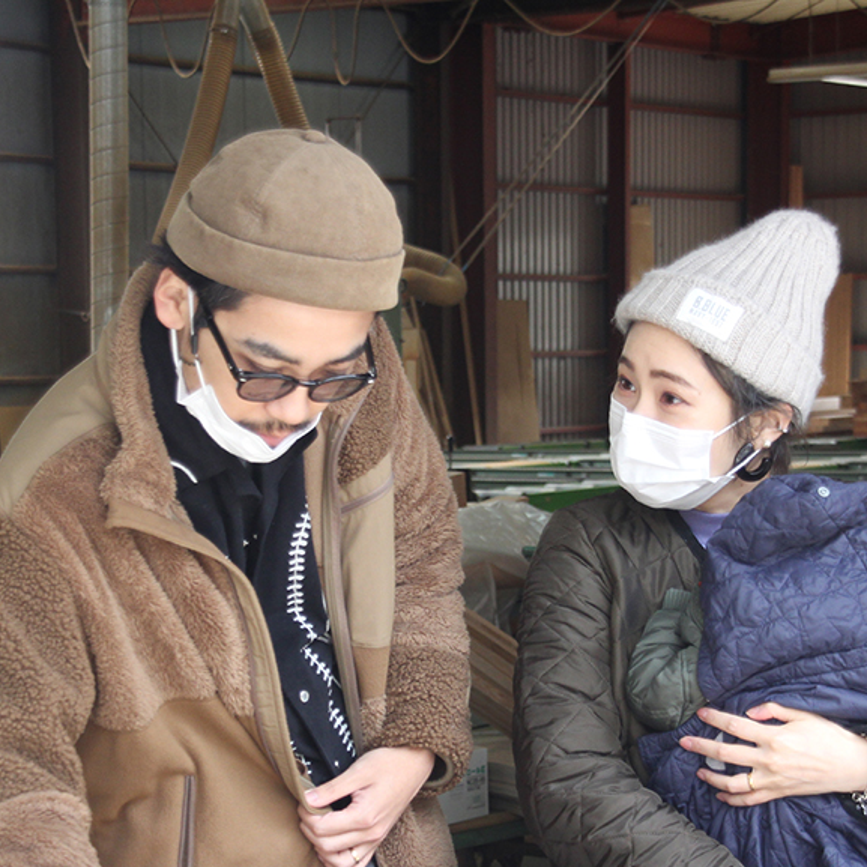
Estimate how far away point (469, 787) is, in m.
3.898
